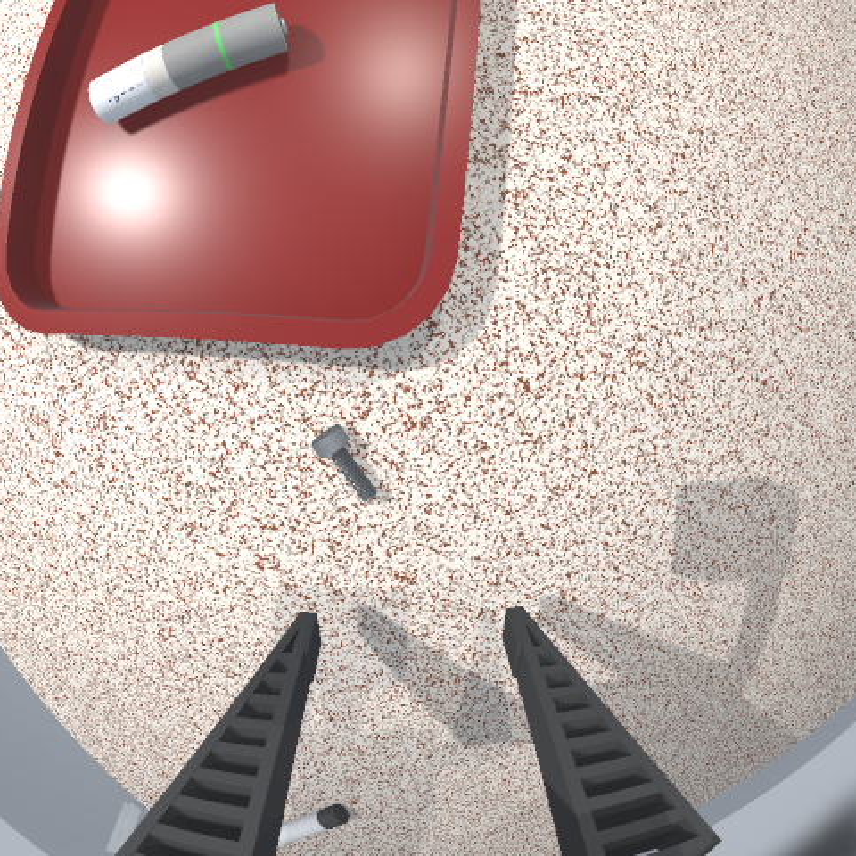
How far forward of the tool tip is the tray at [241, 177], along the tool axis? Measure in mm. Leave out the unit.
21

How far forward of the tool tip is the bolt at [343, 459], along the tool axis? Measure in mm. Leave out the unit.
17

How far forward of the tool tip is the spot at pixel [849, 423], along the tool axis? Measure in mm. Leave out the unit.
41

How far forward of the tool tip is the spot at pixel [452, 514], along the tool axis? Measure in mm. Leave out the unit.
27

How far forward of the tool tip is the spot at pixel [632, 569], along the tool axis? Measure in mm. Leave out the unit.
31

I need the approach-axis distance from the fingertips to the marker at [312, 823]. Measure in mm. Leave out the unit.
8

